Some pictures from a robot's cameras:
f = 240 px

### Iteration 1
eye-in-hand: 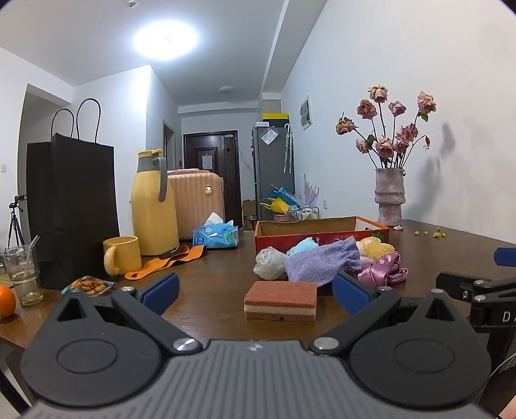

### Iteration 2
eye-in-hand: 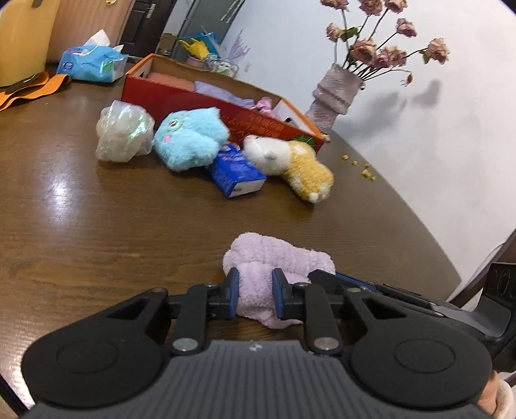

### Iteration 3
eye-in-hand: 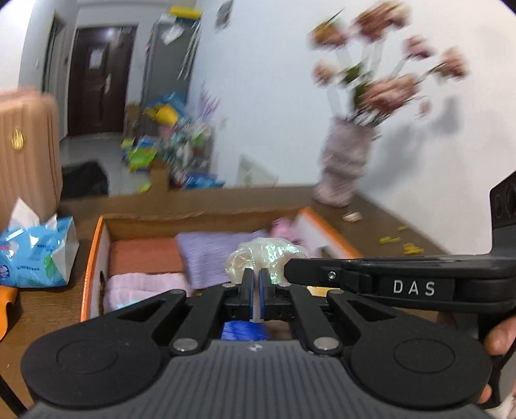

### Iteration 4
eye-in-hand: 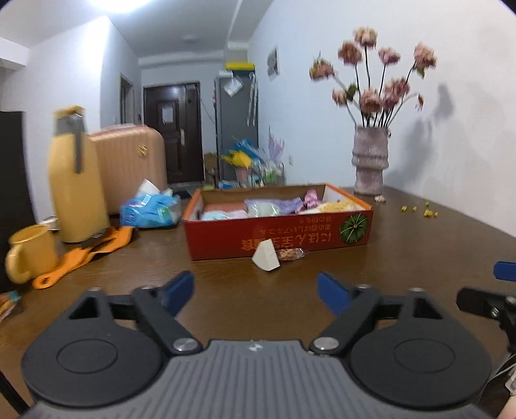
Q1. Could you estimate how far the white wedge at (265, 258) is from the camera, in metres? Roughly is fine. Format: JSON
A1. {"value_m": 0.4}

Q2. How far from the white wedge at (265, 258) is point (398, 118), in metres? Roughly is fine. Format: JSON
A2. {"value_m": 0.9}

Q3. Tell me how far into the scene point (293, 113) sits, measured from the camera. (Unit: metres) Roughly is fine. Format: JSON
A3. {"value_m": 1.9}

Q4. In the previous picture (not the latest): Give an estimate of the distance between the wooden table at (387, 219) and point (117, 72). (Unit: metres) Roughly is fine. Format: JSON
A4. {"value_m": 4.6}

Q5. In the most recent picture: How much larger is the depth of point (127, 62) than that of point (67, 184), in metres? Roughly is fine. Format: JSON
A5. {"value_m": 2.5}

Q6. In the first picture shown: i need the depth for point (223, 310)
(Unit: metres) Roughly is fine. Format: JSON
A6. {"value_m": 0.3}

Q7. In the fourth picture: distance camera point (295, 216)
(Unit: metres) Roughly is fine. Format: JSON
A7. {"value_m": 0.4}

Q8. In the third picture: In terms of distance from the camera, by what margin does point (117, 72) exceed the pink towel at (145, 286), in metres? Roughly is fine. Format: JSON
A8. {"value_m": 2.9}

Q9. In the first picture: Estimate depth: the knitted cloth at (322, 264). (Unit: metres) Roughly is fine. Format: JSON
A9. {"value_m": 0.4}

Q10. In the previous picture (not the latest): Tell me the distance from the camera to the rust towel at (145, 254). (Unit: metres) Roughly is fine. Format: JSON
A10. {"value_m": 0.3}

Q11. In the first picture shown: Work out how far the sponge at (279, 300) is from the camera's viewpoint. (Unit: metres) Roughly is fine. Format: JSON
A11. {"value_m": 0.3}

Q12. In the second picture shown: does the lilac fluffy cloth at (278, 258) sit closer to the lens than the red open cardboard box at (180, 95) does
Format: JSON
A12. {"value": true}

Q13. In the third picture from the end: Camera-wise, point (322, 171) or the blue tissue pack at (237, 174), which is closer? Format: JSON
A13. {"value": "blue tissue pack at (237, 174)"}

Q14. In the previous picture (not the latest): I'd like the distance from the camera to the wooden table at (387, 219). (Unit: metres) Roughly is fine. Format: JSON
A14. {"value_m": 0.6}

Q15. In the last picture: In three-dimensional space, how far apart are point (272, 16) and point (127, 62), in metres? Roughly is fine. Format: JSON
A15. {"value_m": 2.5}

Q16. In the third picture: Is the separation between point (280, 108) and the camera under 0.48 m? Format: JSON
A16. {"value": false}

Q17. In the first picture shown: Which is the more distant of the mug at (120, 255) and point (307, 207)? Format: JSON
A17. {"value": "point (307, 207)"}

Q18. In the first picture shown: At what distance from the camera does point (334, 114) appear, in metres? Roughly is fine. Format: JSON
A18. {"value_m": 1.8}

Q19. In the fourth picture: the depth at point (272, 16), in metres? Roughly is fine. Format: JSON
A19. {"value_m": 2.0}

